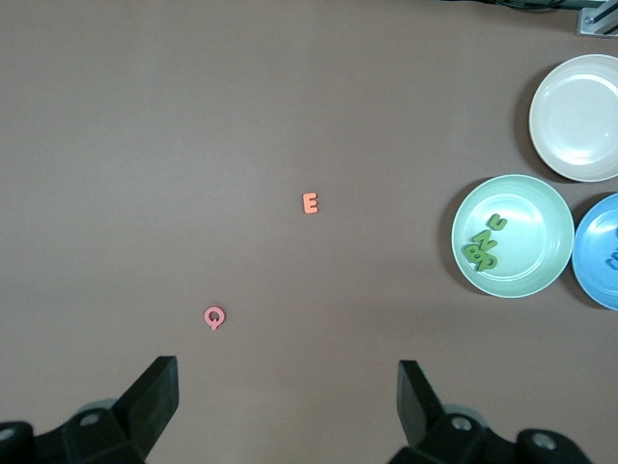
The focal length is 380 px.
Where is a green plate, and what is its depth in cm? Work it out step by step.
Pixel: (514, 231)
Edges: (452, 236), (574, 236)
Apparent span = 574 − 452 = 122 px
Actual span ≈ 19.3 cm
Depth = focal length × actual span ÷ apparent span = 380 × 19.3 ÷ 122 = 60.1 cm
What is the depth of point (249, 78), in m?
0.607
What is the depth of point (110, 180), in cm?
61.7
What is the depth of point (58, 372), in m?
0.635
